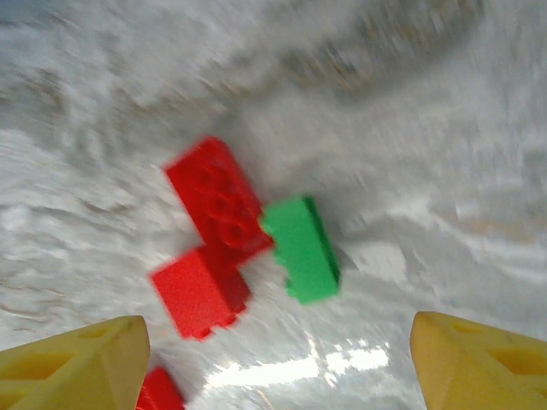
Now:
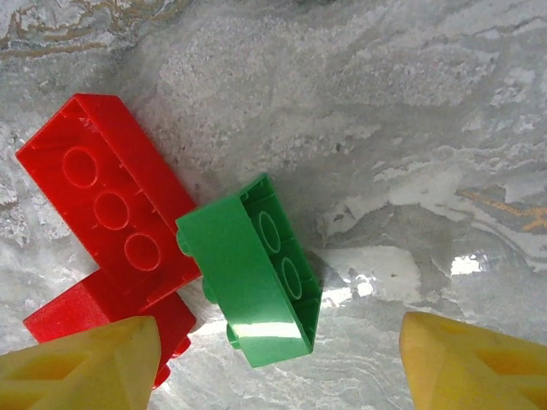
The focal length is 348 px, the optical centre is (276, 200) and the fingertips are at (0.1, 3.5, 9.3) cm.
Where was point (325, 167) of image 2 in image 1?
[347, 190]
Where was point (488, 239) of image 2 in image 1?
[449, 240]
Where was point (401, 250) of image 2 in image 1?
[393, 245]
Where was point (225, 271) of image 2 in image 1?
[292, 243]
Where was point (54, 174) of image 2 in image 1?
[187, 184]
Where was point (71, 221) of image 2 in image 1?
[191, 213]
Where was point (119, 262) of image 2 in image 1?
[216, 241]
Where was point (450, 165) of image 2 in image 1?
[425, 193]
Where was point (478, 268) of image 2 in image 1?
[443, 259]
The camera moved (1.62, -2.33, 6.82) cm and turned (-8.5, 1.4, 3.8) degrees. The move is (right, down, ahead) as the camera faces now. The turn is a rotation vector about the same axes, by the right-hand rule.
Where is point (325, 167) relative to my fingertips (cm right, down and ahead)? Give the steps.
Match in image 1: (347, 190)
Lens distortion: small
With the camera's turn undone = (347, 190) rotated by (8.5, -1.4, -3.8) degrees = (337, 133)
Parallax in y = 133 − 167 = -34 px
Pixels from centre = 133 − 200 = -67 px
Depth = (focal length × move down − pixels from centre × move ahead) / parallax = (348 × (-2.33) − (-67) × 6.82) / (-34) = (-810.84 − (-456.94)) / (-34) = -353.9 / (-34) = 10.4 cm
Right of the camera = (x − centre x) × depth / focal length = (325 − 276) × 10.4 / 348 = 1.5 cm
Down from the camera = (y − centre y) × depth / focal length = (167 − 200) × 10.4 / 348 = -1.0 cm
Offset = (right, down, depth) − fingertips = (1.5, -1.0, 10.4) − (0.1, 3.5, 9.3) = (1.4, -4.5, 1.1) cm
If I closed now, would that point be between the fingertips? no
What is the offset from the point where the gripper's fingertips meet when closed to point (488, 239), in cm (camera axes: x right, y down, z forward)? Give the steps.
Match in image 1: (449, 240)
Lens distortion: small
With the camera's turn undone = (449, 240) rotated by (8.5, -1.4, -3.8) degrees = (438, 177)
Parallax in y = 177 − 239 = -62 px
Pixels from centre = 177 − 200 = -23 px
Depth = (focal length × move down − pixels from centre × move ahead) / parallax = (348 × (-2.33) − (-23) × 6.82) / (-62) = (-810.84 − (-156.86)) / (-62) = -653.98 / (-62) = 10.5 cm
Right of the camera = (x − centre x) × depth / focal length = (488 − 276) × 10.5 / 348 = 6.4 cm
Down from the camera = (y − centre y) × depth / focal length = (239 − 200) × 10.5 / 348 = 1.2 cm
Offset = (right, down, depth) − fingertips = (6.4, 1.2, 10.5) − (0.1, 3.5, 9.3) = (6.3, -2.3, 1.2) cm
If I closed now, would that point be between the fingertips? no
